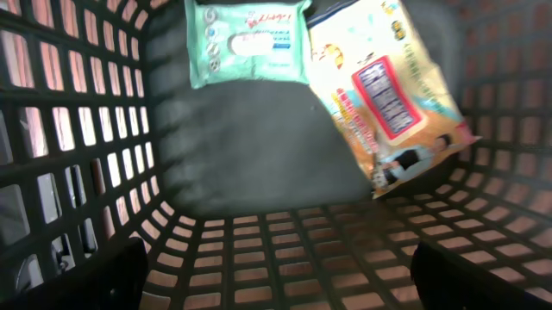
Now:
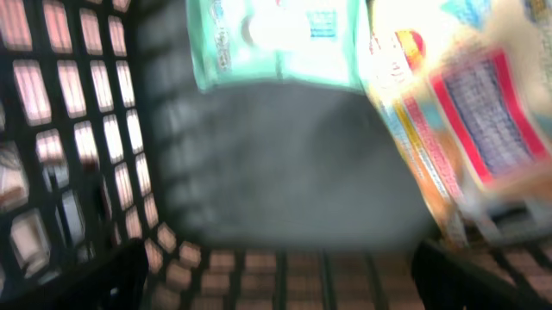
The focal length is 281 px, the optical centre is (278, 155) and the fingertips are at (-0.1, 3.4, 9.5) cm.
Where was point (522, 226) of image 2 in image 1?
[416, 166]
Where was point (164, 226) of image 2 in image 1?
[164, 204]
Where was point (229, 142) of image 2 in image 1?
[217, 129]
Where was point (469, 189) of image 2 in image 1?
[383, 145]
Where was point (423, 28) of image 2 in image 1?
[340, 43]
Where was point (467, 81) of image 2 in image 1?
[371, 75]
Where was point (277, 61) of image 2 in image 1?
[252, 65]
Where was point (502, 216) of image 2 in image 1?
[404, 161]
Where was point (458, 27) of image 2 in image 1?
[360, 43]
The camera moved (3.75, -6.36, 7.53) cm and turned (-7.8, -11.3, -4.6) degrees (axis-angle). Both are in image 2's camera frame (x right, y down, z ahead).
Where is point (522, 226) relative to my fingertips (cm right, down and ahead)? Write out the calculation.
Same point in image 1: (416, 166)
Lens distortion: small
Corrected for the turn = (416, 166) rotated by (7.8, 11.3, 4.6) degrees = (494, 141)
Disparity in y = 141 - 226 = -85 px
Pixels from centre = 141 - 155 = -14 px
Depth = (focal length · move down - pixels from centre · move ahead) / disparity = (281 · (-6.36) - (-14) · 7.53) / (-85) = (-1787.16 - (-105.42)) / (-85) = -1681.74 / (-85) = 19.8 cm
Right of the camera ≈ 17.4 cm
Down from the camera ≈ 5.1 cm
Offset = (right, down, depth) - fingertips = (17.4, 5.1, 19.8) - (-0.1, 3.4, 9.5) = (17.5, 1.7, 10.3) cm
Between the fingers? no
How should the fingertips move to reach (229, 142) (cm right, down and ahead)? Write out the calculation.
Same point in image 1: (217, 129)
Lens distortion: small
Corrected for the turn = (217, 129) rotated by (7.8, 11.3, 4.6) degrees = (276, 88)
Disparity in y = 88 - 142 = -54 px
Pixels from centre = 88 - 155 = -67 px
Depth = (focal length · move down - pixels from centre · move ahead) / disparity = (281 · (-6.36) - (-67) · 7.53) / (-54) = (-1787.16 - (-504.51)) / (-54) = -1282.65 / (-54) = 23.8 cm
Right of the camera = (x - centre x) · depth / focal length = (229 - 278) · 23.8 / 281 = -4.2 cm
Down from the camera = (y - centre y) · depth / focal length = (142 - 155) · 23.8 / 281 = -1.1 cm
Offset = (right, down, depth) - fingertips = (-4.2, -1.1, 23.8) - (-0.1, 3.4, 9.5) = (-4.1, -4.5, 14.3) cm
Between the fingers? no
